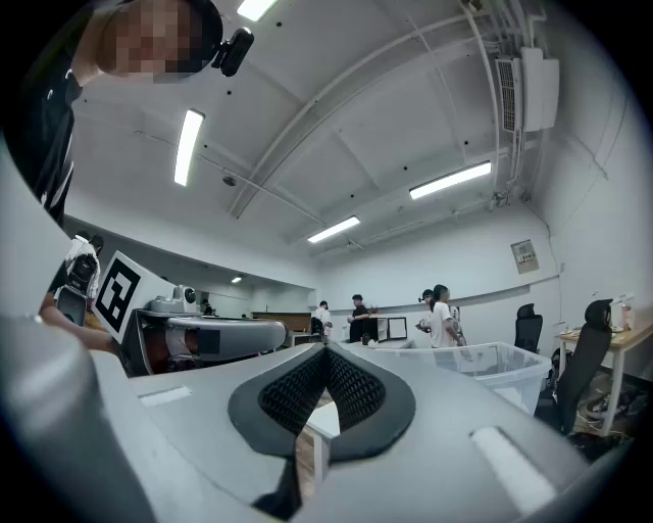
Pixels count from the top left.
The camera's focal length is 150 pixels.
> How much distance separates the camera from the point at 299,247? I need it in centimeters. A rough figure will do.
442 centimeters
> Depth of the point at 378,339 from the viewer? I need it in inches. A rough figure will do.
101 inches
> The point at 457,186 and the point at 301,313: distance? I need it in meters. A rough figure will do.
5.27 meters
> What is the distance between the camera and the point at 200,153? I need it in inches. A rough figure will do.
71 inches
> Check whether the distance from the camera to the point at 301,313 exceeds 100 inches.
Yes
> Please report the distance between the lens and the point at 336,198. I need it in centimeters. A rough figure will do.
282 centimeters
